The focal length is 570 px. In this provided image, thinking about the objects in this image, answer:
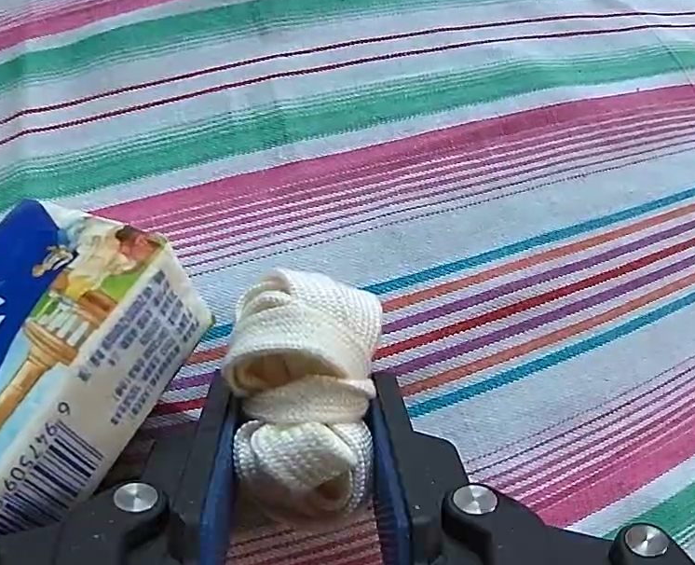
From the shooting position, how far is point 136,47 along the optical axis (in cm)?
15.7

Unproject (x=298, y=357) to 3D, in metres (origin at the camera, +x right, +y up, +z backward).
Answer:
(-0.009, -0.014, -0.105)

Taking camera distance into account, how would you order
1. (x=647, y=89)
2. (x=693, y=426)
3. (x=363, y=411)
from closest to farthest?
(x=363, y=411) → (x=693, y=426) → (x=647, y=89)

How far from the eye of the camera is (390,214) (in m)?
0.146

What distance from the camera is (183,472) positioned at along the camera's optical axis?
86 millimetres

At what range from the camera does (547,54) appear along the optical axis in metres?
0.175

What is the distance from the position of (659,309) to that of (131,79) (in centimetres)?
16.6

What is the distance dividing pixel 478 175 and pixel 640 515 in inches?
3.95

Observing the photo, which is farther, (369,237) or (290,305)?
(369,237)

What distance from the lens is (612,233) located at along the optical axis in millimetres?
152

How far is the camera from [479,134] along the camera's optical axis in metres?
0.158

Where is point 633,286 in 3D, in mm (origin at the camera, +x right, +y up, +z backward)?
(80, -2, -146)

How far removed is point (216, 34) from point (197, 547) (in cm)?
14.5

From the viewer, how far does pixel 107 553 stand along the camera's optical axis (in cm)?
6.6

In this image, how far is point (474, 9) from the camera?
0.179 m

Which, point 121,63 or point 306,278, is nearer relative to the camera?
point 306,278

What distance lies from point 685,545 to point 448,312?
0.299 feet

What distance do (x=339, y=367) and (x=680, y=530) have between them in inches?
4.04

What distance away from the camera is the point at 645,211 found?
0.156m

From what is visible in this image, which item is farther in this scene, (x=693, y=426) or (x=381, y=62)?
(x=381, y=62)

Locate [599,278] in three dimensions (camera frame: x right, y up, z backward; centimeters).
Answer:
(6.9, 0.0, -14.6)

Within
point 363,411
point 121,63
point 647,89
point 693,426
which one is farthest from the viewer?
point 647,89

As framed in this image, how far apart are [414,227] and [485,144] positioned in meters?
0.036
